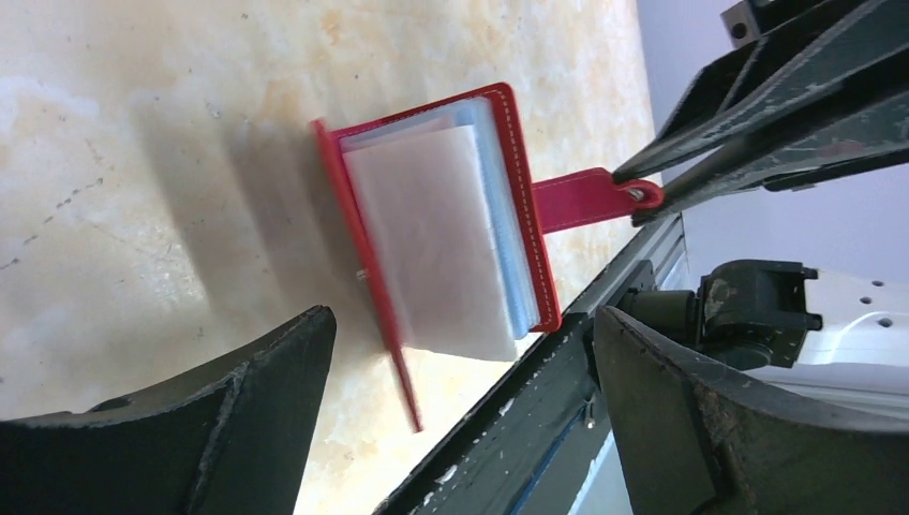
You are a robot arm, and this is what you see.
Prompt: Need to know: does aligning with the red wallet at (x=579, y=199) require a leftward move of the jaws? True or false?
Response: False.

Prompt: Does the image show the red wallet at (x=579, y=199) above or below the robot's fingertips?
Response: Above.

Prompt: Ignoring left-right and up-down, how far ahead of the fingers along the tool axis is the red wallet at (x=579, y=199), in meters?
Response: About 0.035 meters.

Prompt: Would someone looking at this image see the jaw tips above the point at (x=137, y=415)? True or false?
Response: True.

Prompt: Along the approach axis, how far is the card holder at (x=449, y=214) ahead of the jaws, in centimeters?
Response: About 3.1 centimeters.

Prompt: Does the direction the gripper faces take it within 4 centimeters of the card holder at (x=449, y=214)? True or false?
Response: True.

